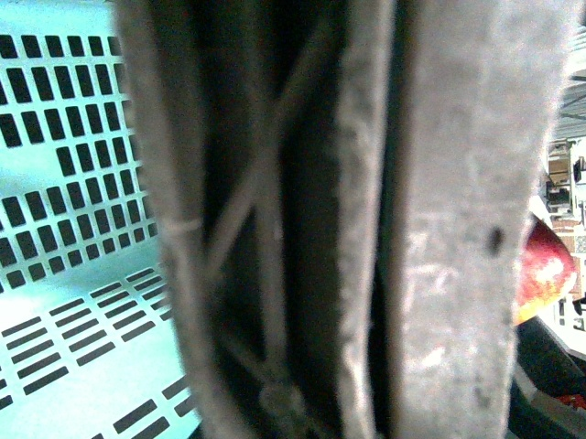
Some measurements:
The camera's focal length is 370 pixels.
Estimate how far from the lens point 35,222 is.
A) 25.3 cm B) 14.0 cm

A

